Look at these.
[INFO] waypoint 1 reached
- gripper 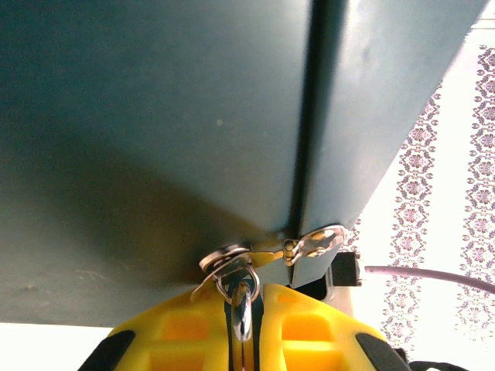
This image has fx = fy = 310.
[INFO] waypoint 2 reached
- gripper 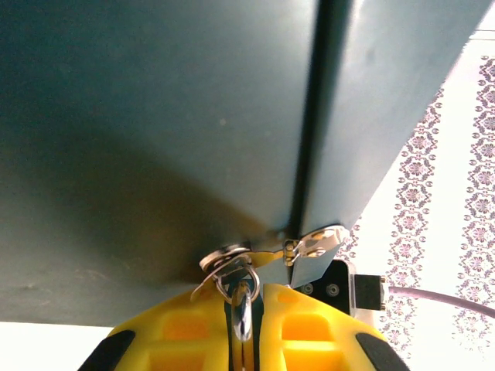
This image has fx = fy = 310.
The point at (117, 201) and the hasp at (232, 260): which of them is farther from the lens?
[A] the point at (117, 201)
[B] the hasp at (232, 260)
[B]

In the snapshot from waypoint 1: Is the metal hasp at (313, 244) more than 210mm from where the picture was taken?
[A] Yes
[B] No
[B]

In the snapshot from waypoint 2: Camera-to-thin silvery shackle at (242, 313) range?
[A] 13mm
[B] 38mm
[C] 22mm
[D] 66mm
[D]

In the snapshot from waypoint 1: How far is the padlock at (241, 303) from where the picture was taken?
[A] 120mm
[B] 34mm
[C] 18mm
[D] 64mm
[D]

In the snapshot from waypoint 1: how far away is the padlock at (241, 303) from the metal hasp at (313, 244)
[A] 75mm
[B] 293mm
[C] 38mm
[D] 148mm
[C]

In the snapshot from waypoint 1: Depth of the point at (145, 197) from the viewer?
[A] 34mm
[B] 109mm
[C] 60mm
[C]

